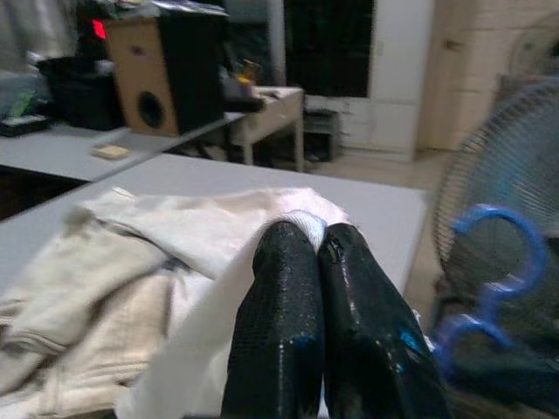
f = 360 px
<question>Is the spot at pixel (167, 238) at less than 20 inches from the camera?</question>
<answer>yes</answer>
<question>Estimate, in the real 3D scene, the distance from the spot at pixel (466, 182) to the spot at pixel (110, 363). Give it in inches. Roughly is fine. Tell me briefly.</question>
<answer>Somewhere around 24 inches.</answer>
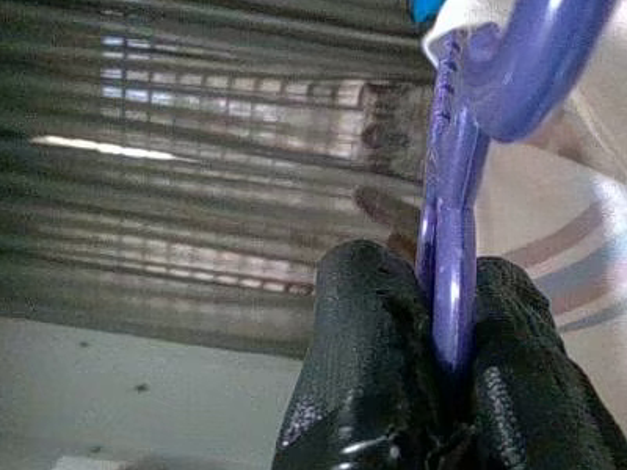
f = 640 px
<question>Is the spot at pixel (300, 404) at less than 5 inches from the camera?</question>
<answer>yes</answer>
<question>Estimate, in the real 3D scene, the distance from the spot at pixel (518, 354) to the spot at pixel (475, 113). Give it in inches. Roughly is fine. Tell me briefly.</question>
<answer>Somewhere around 1 inch.</answer>
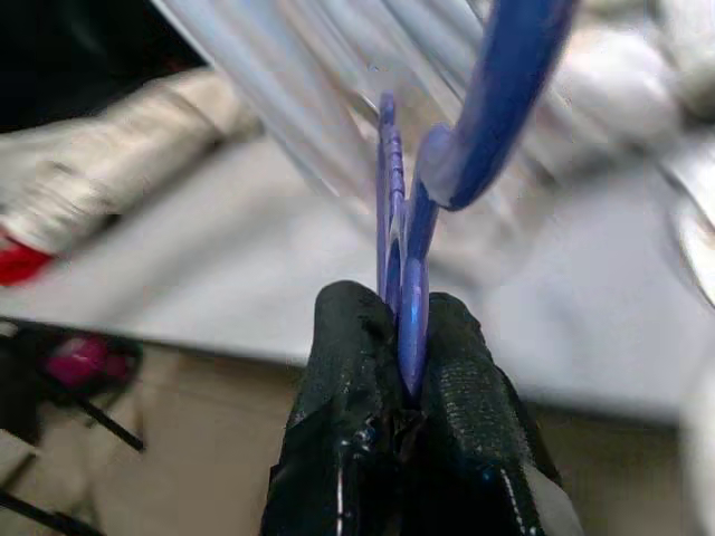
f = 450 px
<question>Is the spot at pixel (158, 316) at less than 7.6 inches from the camera?</question>
<answer>no</answer>
<question>Estimate, in the real 3D scene, the distance from the spot at pixel (646, 240) to the spot at pixel (404, 389). Give it in inches. Roughly is fine. Tell me briefly.</question>
<answer>Somewhere around 8 inches.</answer>
